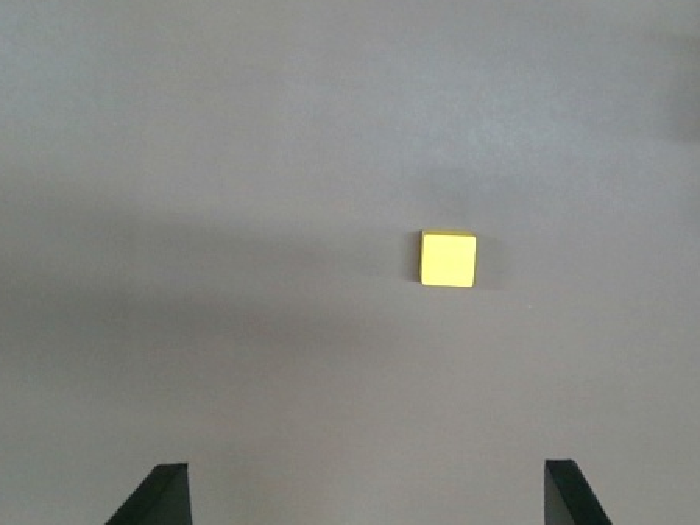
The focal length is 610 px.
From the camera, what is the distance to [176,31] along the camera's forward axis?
0.60 meters

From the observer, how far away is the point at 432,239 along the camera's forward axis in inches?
22.80

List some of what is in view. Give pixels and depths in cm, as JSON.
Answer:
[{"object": "block", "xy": [448, 260], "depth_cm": 57.8}]

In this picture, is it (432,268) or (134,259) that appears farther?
(134,259)

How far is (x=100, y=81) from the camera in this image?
24.08 inches

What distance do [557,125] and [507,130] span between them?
0.166 feet

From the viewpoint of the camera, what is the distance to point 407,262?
622 mm

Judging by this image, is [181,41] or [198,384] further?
[198,384]

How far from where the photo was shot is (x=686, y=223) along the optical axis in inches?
23.38

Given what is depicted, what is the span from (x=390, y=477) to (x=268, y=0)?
51.0 cm

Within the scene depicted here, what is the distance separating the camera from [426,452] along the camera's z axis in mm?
655

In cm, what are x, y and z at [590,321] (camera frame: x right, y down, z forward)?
(25.4, 6.3, 61.8)

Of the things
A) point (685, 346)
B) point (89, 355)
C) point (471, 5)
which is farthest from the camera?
point (89, 355)

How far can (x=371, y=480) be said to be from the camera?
66.4cm

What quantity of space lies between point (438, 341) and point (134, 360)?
1.052ft

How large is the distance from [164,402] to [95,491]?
0.13 meters

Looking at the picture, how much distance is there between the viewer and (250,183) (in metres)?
0.62

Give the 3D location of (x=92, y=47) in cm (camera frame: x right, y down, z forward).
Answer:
(-24.9, -21.0, 60.7)
